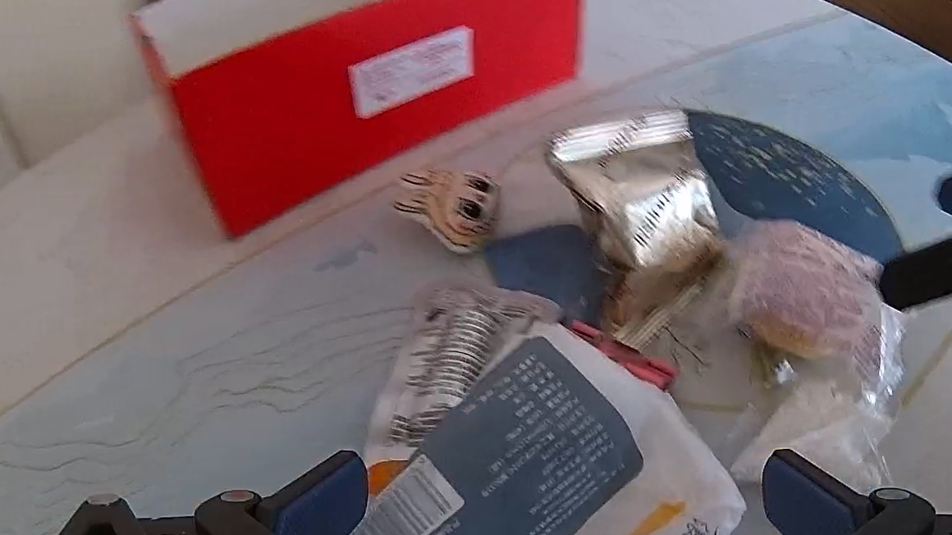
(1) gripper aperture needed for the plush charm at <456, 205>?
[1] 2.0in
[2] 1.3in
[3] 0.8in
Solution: [1] 2.0in
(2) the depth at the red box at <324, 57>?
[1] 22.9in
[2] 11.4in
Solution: [2] 11.4in
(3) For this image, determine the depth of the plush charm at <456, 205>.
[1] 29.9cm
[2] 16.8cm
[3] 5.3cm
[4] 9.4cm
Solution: [1] 29.9cm
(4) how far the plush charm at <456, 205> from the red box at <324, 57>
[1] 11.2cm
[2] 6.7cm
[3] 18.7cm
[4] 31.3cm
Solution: [1] 11.2cm
